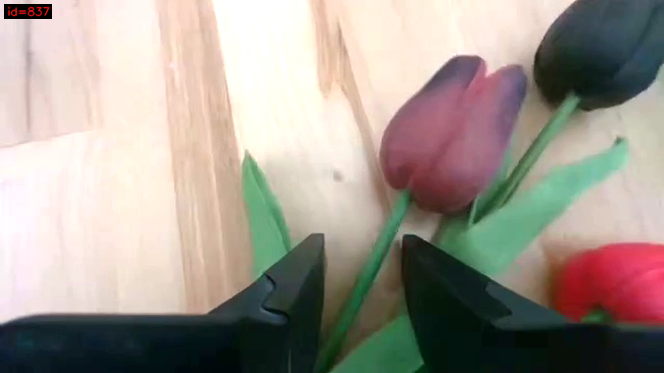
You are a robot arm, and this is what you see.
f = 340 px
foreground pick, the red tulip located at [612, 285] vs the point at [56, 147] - the red tulip located at [612, 285]
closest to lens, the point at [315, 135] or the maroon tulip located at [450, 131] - the maroon tulip located at [450, 131]
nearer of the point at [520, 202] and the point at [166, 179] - the point at [520, 202]
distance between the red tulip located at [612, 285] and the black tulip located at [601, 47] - 2.7 inches
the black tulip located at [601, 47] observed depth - 3.8 inches
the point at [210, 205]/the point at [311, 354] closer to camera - the point at [311, 354]
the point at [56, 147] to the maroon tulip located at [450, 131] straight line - 5.2 inches
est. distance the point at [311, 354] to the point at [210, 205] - 2.3 inches
